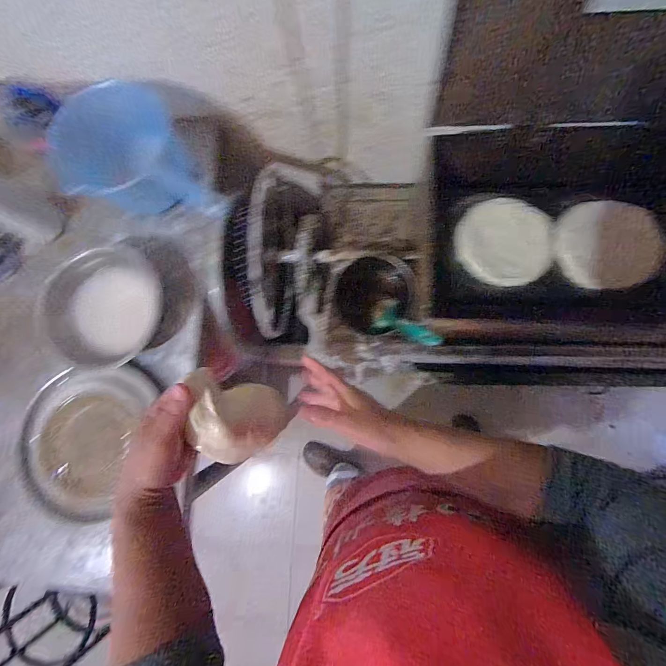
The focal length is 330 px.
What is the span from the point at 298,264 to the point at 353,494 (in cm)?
43.4

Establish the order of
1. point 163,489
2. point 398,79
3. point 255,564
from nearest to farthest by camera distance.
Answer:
point 163,489 → point 398,79 → point 255,564

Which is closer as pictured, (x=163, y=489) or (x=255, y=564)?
(x=163, y=489)

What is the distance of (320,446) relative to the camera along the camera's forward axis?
1.28 meters

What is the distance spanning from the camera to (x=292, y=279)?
2.010ft

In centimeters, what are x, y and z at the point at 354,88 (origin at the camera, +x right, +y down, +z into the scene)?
(3.6, -40.7, 54.5)

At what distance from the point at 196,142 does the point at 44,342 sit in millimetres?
422

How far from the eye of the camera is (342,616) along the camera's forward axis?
0.800 feet

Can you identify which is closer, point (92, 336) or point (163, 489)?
point (163, 489)

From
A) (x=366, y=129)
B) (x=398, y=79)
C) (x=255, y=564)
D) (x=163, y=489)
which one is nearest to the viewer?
(x=163, y=489)

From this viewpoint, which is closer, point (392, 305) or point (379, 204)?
point (392, 305)

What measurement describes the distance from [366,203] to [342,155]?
111 mm

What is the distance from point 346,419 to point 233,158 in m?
0.55

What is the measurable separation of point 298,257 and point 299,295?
7.4 centimetres

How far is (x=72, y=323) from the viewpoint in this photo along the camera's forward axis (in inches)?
21.22

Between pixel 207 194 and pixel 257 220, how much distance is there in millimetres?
209

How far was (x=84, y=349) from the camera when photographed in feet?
1.78

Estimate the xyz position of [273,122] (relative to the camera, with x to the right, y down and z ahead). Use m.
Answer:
(-0.111, -0.392, 0.611)

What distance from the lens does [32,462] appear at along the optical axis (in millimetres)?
518

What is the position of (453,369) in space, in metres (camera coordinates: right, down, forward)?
(0.290, 0.089, 0.789)

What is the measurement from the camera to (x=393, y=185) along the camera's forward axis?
703mm

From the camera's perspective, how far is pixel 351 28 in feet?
1.48

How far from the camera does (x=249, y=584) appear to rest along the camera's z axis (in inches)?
44.79
